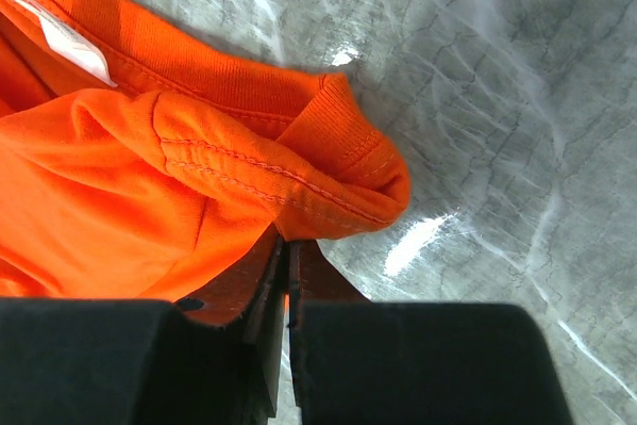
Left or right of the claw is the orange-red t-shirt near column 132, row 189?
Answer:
I'm going with left.
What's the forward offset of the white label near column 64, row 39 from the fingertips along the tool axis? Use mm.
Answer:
Estimated 38 mm.
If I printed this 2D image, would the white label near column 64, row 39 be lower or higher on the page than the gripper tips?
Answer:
In the 2D image, the white label near column 64, row 39 appears higher than the gripper tips.
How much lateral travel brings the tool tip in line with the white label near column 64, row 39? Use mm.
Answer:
Something like 73 mm left.
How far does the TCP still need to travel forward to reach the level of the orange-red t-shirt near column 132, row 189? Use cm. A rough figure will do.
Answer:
Roughly 1 cm.
